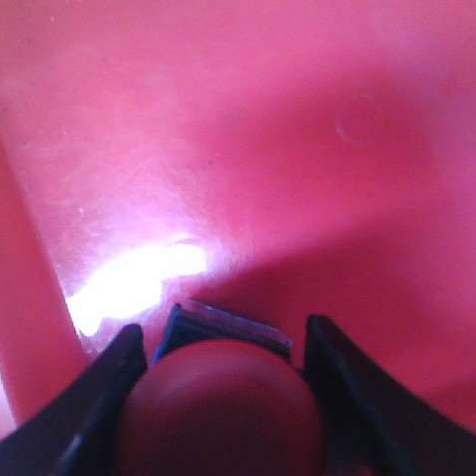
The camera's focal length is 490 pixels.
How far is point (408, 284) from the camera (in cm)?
16.1
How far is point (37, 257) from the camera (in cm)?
16.4
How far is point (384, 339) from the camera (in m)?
0.160
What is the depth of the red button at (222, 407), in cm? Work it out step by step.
True size ≈ 3.0 cm
Edge pixels: (125, 407), (317, 407)
Apparent size = 317 - 125 = 192 px
Distance = focal length × true size / apparent size = 490 × 3.0 / 192 = 7.7 cm
